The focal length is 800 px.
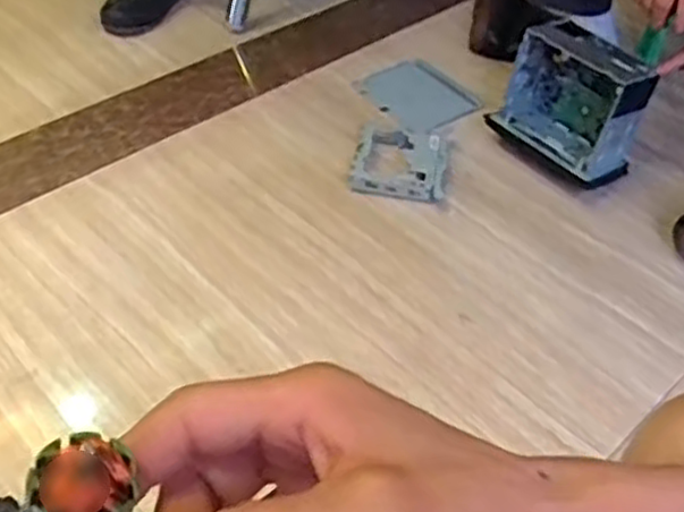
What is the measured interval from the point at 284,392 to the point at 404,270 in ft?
2.59

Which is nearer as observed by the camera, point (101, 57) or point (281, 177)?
point (281, 177)

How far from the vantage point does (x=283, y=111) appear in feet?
4.05

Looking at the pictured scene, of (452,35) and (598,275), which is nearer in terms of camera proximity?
(598,275)

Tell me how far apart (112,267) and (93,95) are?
37.8cm

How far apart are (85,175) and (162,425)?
3.203ft

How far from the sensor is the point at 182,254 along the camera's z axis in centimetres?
104.6

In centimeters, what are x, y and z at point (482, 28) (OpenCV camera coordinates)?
(23.6, -38.2, 133.5)

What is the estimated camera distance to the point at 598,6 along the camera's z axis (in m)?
1.22

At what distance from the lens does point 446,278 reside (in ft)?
3.33

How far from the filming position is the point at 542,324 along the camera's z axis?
984 mm

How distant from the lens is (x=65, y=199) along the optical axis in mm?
1100

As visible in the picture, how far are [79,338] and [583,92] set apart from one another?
0.75m

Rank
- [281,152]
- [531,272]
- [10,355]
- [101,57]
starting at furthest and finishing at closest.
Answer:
[101,57]
[281,152]
[531,272]
[10,355]

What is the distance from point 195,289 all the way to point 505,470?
2.657ft

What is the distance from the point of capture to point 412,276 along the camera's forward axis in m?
1.01

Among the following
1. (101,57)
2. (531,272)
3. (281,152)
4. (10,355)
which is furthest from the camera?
(101,57)

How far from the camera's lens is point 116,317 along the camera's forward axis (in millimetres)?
974

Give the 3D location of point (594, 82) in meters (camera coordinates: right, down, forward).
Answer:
(0.348, -0.240, 1.089)

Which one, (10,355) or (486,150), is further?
(486,150)

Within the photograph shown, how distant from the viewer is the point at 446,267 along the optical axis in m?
1.03

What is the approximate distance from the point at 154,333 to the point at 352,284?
0.25m

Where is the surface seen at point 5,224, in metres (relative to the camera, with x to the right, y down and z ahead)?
(-0.440, -0.041, 1.061)
